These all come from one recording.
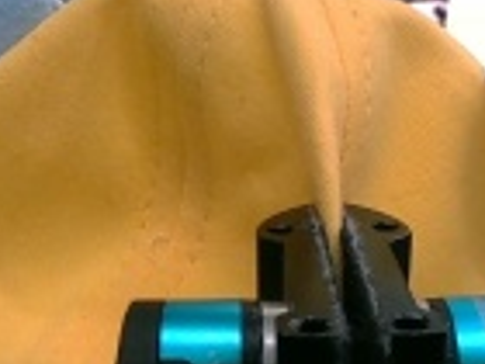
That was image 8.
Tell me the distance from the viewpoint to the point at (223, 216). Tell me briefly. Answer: It's 6.3 inches away.
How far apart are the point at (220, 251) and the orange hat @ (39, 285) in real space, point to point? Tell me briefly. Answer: About 1.6 inches, straight-line.
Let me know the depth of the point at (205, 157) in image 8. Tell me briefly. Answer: Depth: 6.3 inches.
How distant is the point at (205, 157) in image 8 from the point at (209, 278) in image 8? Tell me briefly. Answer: approx 1.0 inches
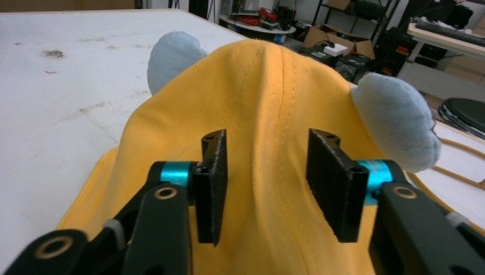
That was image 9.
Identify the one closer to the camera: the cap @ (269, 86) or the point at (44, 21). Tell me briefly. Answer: That's the cap @ (269, 86).
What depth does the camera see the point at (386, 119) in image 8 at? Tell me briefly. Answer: It's about 6.7 inches away.
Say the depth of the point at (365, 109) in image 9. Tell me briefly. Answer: Close to 4.0 inches.
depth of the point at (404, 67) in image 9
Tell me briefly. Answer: Depth: 59.9 inches.
